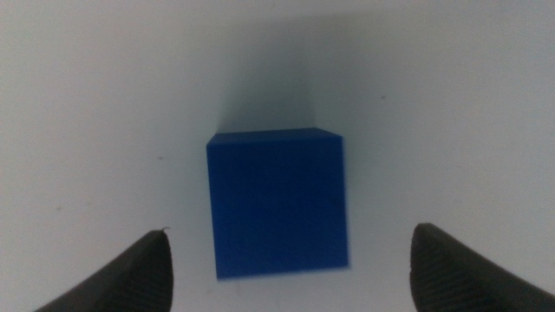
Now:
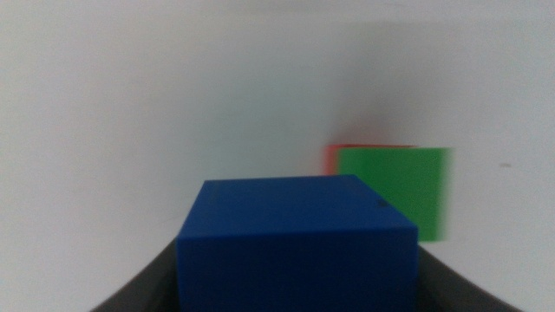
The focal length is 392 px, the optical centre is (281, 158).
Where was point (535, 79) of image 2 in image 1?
out of view
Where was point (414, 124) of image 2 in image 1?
out of view
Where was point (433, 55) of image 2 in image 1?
out of view
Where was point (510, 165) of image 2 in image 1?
out of view
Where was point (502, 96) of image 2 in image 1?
out of view
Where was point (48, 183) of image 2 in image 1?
out of view
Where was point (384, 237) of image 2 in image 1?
on the gripper
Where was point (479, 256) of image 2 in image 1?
out of view
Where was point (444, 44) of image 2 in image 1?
out of view
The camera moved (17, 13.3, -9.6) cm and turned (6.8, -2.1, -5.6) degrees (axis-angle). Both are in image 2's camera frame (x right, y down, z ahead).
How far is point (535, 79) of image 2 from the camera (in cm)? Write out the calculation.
Match in image 1: out of view, so can't triangulate
Depth: about 30.5 cm
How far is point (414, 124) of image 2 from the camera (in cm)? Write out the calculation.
Match in image 1: out of view, so can't triangulate
Depth: about 30.1 cm
